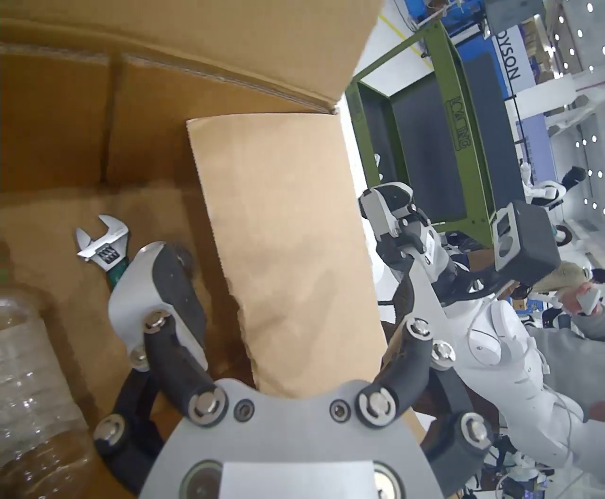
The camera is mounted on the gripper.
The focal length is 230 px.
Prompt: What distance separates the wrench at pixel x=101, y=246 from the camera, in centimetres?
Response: 19.1cm

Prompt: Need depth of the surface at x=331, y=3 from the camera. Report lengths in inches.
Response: 4.9in

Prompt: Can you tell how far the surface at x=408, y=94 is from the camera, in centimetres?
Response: 100.3cm

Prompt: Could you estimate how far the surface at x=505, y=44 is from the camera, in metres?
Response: 3.329m

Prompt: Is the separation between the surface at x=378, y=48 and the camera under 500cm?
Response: yes

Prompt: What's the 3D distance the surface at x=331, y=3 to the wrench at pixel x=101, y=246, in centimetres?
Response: 24.8cm

